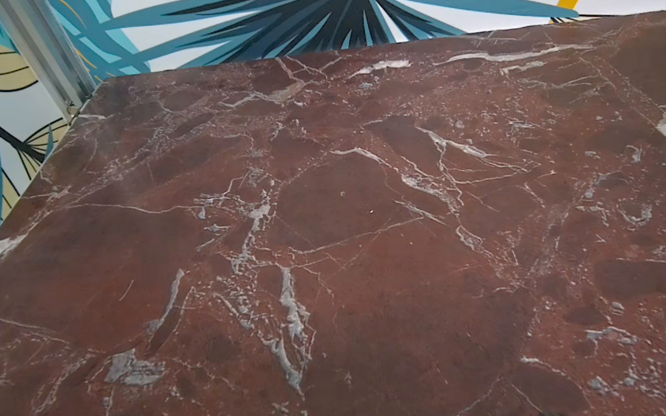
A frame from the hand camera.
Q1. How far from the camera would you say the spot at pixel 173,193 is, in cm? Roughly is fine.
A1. 30 cm or so.

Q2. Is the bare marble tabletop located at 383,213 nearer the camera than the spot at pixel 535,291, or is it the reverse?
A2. The spot at pixel 535,291 is the nearer one.

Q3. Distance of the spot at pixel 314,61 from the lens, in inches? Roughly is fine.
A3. About 15 in from the camera.

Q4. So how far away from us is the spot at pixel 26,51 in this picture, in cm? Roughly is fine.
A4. Estimated at 40 cm.

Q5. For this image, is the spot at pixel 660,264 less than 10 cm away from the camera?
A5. No

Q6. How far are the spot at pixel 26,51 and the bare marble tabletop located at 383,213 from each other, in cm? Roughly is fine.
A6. approx 39 cm

